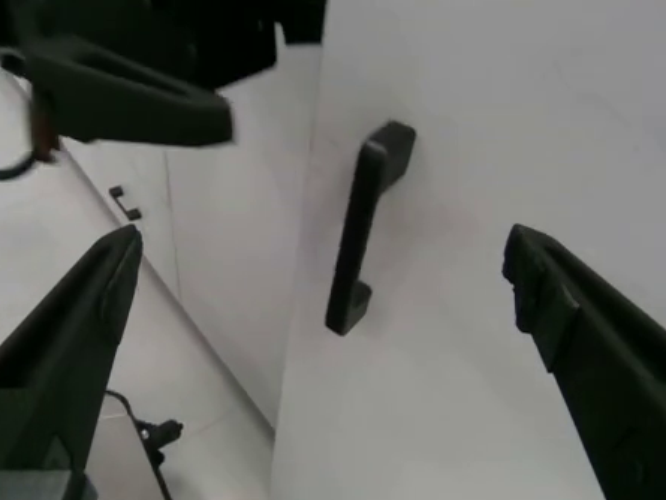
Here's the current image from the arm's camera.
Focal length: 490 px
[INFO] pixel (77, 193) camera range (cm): 116.5
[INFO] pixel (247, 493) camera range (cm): 70.6
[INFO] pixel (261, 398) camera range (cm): 73.3
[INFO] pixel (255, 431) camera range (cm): 77.5
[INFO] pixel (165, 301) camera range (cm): 94.8
